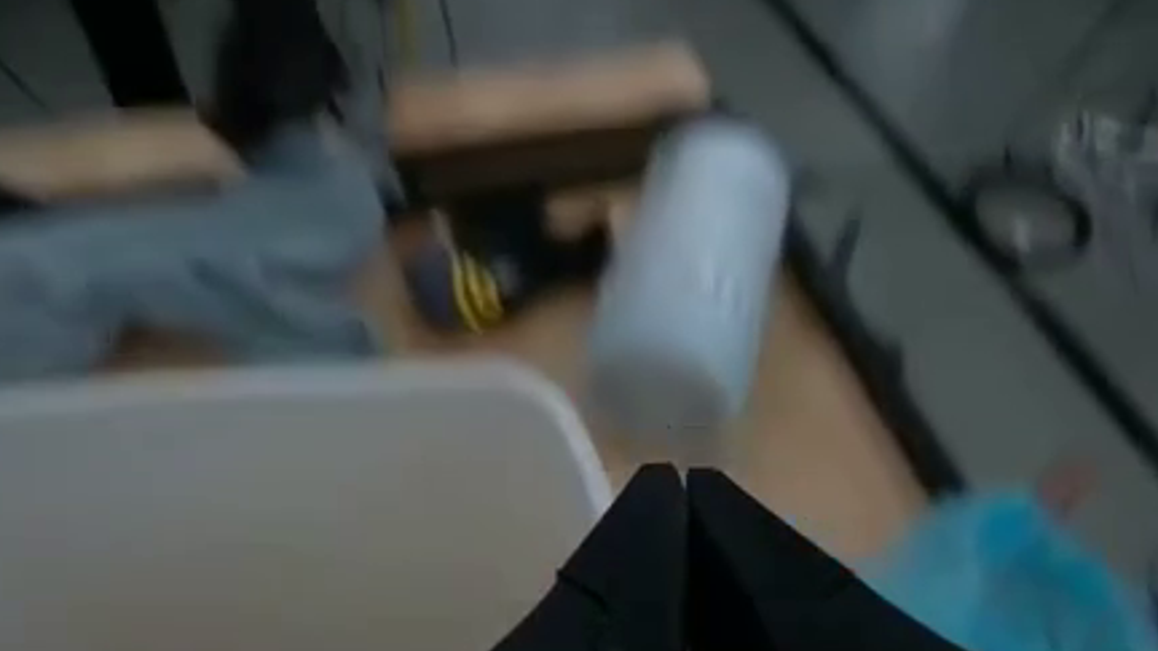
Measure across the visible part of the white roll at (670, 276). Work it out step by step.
True span ≈ 10.0 cm
Edge pixels: (613, 264), (768, 297)
Span in the image = √((768 - 613)² + (297 - 264)²) = 158 px
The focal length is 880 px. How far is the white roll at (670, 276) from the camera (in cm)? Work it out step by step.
Distance = focal length · true span / span in the image = 880 · 10.0 / 158 = 55.7 cm
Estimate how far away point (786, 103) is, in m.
2.198
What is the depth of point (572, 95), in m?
0.792
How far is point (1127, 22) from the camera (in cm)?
250.8
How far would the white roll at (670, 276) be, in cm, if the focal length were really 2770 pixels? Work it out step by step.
Distance = focal length · true span / span in the image = 2770 · 10.0 / 158 = 175.3 cm
